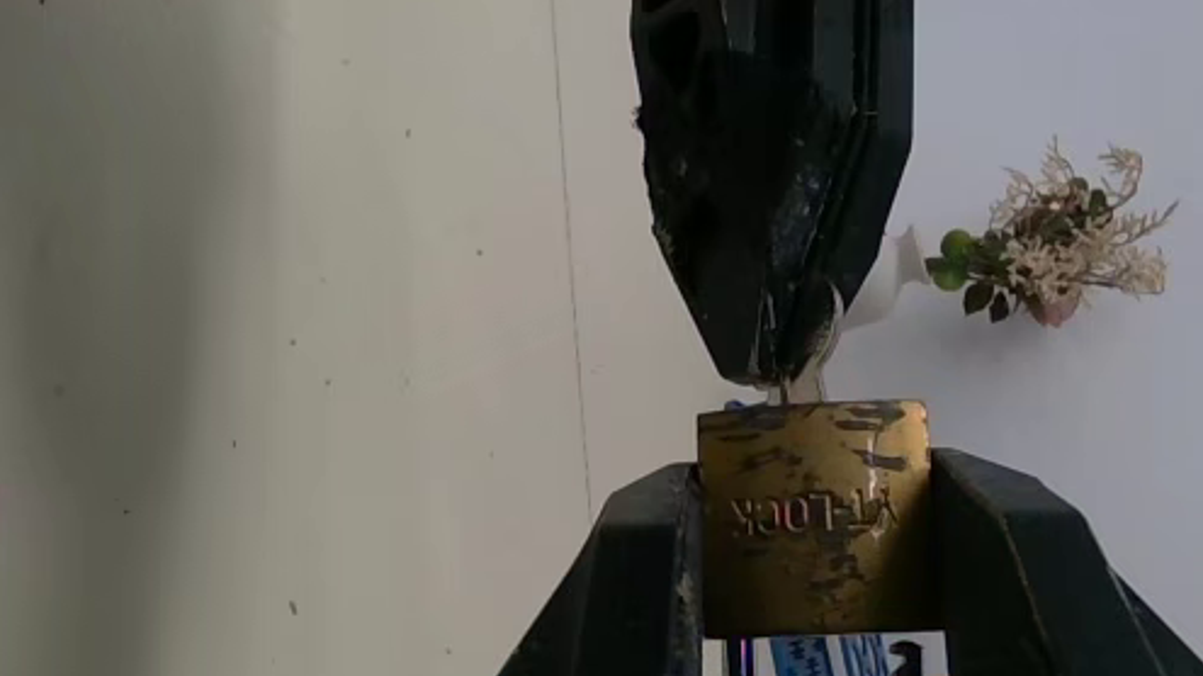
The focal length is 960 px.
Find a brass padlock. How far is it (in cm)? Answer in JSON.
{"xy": [815, 487], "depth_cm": 9.7}
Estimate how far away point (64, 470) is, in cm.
16.6
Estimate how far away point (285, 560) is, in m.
0.21
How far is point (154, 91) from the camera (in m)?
0.21
